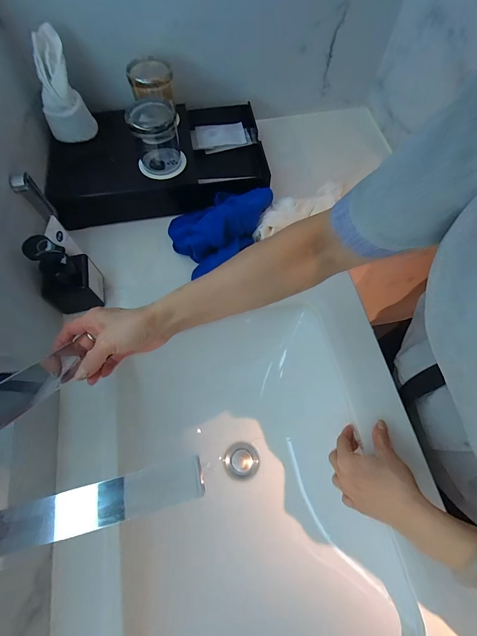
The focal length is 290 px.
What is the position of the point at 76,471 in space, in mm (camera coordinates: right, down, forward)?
(-225, 213, 405)

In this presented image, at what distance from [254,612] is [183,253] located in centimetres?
55.3

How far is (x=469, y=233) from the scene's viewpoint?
20.7cm

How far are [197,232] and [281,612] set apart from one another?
563 mm

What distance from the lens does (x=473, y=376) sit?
23.3 cm

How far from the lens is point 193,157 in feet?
2.06

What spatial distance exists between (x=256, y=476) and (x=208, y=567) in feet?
0.49

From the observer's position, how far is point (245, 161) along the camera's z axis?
0.67 meters

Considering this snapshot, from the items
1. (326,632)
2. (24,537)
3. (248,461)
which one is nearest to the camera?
(24,537)

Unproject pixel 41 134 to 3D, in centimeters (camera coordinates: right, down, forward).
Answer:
(-33.1, -30.9, 48.9)

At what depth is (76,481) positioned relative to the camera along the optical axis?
0.40 m

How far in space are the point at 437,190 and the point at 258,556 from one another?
1.762 feet

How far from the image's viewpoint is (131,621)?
38.9 centimetres

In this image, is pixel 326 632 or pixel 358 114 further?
pixel 358 114

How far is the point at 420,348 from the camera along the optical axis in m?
0.42

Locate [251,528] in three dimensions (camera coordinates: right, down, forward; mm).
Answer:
(21, 350, 483)

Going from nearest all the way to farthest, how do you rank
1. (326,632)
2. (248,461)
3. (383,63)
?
(326,632) < (248,461) < (383,63)

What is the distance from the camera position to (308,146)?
706 millimetres

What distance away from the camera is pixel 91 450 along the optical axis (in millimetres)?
429

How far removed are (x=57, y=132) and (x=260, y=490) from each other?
743mm

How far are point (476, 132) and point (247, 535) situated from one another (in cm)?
57.2

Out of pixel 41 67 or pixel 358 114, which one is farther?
pixel 358 114
